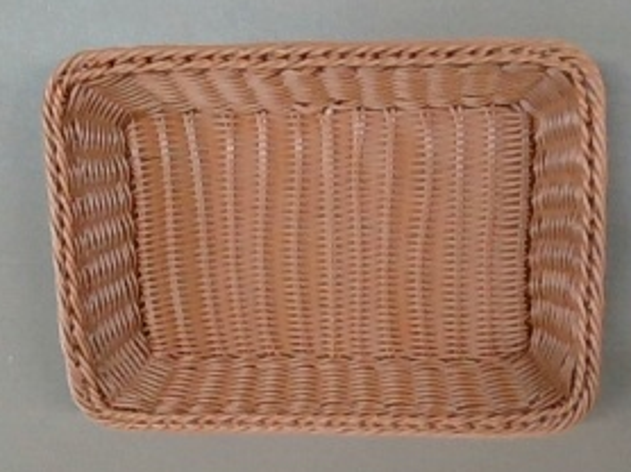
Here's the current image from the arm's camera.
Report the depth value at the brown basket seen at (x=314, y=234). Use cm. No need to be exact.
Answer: 61cm.
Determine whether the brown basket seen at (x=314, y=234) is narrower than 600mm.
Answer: Yes.
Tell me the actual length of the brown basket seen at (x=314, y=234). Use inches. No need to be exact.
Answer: 14in.
